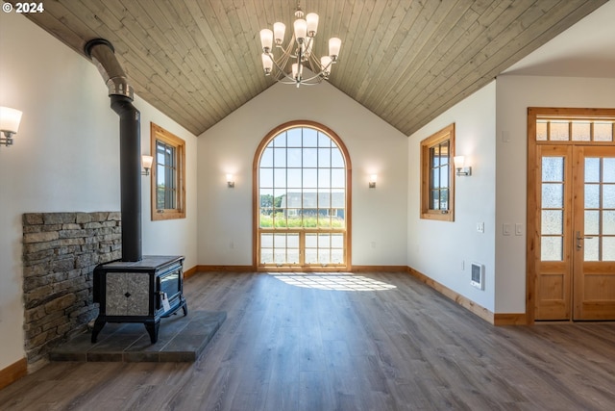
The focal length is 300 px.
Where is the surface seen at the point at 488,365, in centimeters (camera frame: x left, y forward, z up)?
(-153, 254, -135)

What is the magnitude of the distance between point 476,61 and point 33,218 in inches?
177

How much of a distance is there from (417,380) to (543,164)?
115 inches

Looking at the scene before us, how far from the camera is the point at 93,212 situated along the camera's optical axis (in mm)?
3105

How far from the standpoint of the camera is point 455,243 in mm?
4301

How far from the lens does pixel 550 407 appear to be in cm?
201

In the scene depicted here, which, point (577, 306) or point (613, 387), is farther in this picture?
point (577, 306)

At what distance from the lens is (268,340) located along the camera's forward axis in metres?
3.00

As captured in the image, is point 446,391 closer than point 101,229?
Yes

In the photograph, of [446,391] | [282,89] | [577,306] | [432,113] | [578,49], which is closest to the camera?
[446,391]

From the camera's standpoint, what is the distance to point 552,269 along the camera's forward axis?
3.50m

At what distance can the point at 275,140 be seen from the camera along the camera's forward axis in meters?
6.27

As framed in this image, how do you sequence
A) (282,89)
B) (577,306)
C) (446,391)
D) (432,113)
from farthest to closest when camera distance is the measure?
(282,89)
(432,113)
(577,306)
(446,391)

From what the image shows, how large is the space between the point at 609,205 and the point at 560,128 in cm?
109

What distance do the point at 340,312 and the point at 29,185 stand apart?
3349 millimetres

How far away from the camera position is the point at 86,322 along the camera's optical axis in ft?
9.89

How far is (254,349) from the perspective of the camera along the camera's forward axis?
2797 mm

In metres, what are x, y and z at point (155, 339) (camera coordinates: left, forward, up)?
(1.39, 2.75, -1.22)

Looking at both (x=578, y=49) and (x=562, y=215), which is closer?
(x=578, y=49)

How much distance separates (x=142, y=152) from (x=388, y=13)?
360cm

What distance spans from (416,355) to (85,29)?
4.22m

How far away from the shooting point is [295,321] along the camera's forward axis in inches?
137

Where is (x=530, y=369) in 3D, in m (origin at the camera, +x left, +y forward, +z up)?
(-1.85, 2.49, -1.35)
